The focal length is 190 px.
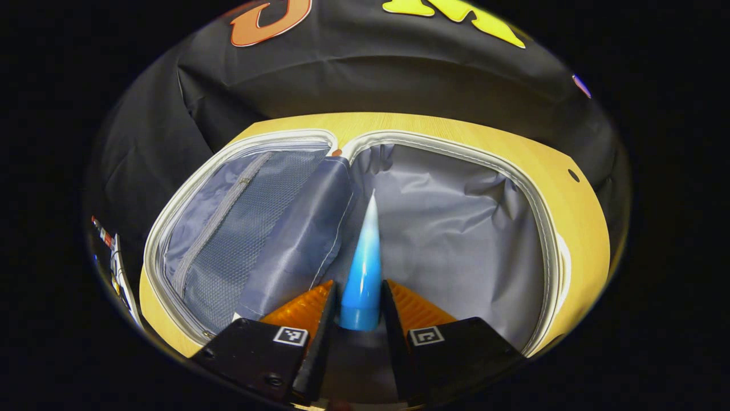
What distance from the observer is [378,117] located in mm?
358

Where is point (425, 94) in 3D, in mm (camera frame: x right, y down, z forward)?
(135, -284, 308)

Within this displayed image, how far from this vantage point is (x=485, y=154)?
153mm

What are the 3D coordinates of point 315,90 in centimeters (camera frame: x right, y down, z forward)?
(-11.5, -31.6, 33.2)

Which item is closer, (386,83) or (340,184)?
(340,184)

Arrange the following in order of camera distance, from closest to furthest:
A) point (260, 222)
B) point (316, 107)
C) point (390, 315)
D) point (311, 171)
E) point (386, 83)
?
point (390, 315) → point (260, 222) → point (311, 171) → point (386, 83) → point (316, 107)

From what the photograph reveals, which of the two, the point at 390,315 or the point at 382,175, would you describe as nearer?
the point at 390,315

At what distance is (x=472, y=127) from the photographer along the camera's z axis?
1.077 ft

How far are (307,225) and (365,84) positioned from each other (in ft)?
1.245

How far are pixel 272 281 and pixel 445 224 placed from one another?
0.537 ft

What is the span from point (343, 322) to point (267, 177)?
0.180 meters

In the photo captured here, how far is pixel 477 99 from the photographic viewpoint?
10.91 inches

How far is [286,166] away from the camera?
19.0 cm

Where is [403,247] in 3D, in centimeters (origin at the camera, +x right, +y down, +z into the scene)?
(3.6, 4.1, 15.8)

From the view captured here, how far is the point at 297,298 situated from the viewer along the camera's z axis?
0.096 meters

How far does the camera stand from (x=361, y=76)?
0.965 feet

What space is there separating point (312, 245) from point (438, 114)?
1.372ft

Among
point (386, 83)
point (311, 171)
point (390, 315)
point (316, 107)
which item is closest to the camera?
point (390, 315)

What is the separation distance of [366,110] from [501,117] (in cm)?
34.0

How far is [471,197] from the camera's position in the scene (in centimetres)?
19.1

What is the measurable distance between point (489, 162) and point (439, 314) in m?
0.175

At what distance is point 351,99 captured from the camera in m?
0.349

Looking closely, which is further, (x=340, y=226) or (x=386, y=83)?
(x=386, y=83)
